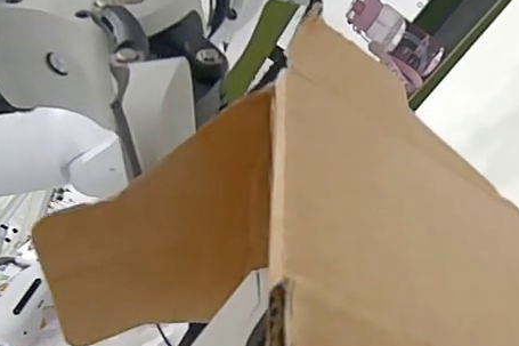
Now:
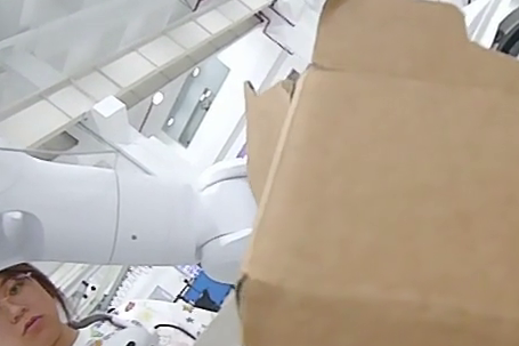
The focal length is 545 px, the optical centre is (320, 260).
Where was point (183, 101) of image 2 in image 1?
hidden
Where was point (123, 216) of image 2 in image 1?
out of view
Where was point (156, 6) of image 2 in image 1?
out of view
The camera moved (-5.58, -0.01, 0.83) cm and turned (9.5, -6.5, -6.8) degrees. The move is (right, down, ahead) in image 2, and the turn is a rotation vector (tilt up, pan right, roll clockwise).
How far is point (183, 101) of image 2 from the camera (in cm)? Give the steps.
Match in image 1: hidden, so can't triangulate
Depth ≈ 544.4 cm
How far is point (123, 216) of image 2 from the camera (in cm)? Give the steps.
Match in image 1: out of view, so can't triangulate
Depth ≈ 46.5 cm
